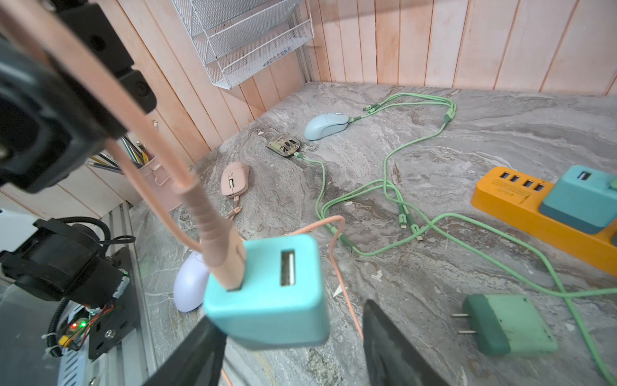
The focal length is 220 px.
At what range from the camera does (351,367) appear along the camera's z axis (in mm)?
214

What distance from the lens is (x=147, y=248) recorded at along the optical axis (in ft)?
1.457

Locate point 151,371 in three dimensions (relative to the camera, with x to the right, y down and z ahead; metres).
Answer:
(-0.184, 0.215, 0.274)

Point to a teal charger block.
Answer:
(266, 294)

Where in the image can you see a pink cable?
(213, 227)

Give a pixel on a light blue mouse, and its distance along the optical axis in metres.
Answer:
(325, 130), 0.502 metres

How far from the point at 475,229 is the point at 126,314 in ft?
1.660

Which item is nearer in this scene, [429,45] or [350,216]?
[350,216]

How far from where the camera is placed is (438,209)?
297 mm

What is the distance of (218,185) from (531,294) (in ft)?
1.746

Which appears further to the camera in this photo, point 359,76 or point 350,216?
point 359,76

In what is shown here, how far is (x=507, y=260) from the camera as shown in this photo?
0.761ft

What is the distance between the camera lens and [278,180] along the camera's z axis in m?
0.458

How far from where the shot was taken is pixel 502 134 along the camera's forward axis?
348 mm

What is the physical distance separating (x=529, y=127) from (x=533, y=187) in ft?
0.546

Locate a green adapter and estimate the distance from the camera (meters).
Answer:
[507, 325], 0.180 meters

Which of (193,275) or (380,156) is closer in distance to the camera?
(193,275)

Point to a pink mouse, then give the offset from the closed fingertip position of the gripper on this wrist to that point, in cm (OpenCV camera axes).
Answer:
(234,179), offset (-13.5, -7.3, 37.4)

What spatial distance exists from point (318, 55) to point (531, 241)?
737 millimetres

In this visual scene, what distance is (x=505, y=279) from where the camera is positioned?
22.2 cm

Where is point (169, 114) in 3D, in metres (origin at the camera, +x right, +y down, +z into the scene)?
(-0.360, -0.201, 0.614)

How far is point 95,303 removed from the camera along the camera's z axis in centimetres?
33.2
